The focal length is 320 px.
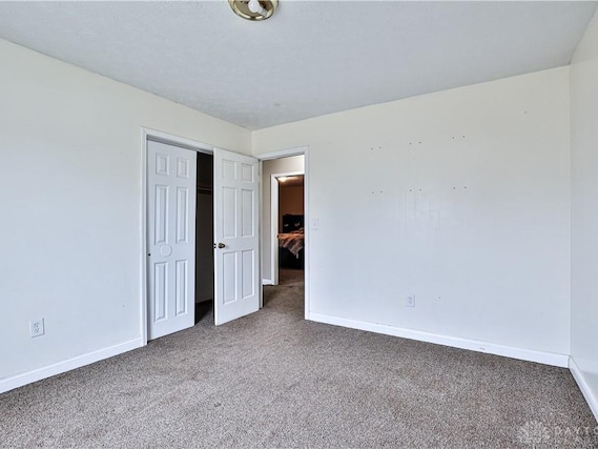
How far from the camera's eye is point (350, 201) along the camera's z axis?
3.40 metres

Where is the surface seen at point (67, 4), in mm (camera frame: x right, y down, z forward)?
(-1292, -1227, 1767)

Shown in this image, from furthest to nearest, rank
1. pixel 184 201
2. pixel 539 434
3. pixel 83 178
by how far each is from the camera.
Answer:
pixel 184 201
pixel 83 178
pixel 539 434

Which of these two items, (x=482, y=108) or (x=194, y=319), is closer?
(x=482, y=108)

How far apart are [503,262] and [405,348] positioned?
3.63 ft

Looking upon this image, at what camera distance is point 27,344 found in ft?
7.17

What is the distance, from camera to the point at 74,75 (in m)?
2.43

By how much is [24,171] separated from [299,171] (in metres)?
3.61

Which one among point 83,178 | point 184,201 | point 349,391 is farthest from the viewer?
point 184,201

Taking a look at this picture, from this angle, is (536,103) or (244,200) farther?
(244,200)

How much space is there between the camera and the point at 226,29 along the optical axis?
6.54 ft

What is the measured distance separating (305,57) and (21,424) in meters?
2.87

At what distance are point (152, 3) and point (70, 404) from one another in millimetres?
2401

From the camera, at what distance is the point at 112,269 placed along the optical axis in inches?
105

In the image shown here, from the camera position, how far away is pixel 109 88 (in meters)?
2.64

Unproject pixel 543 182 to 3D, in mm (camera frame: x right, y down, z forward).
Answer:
(1917, -328, 2482)

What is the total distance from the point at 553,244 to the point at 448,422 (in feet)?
5.35

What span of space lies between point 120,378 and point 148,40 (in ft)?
7.68

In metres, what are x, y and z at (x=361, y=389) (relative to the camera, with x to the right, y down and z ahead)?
(0.41, 1.10, 2.10)

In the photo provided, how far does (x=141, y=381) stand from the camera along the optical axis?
87.1 inches

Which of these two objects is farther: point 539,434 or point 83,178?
point 83,178

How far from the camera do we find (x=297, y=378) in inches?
88.8

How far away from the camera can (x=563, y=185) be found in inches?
95.0
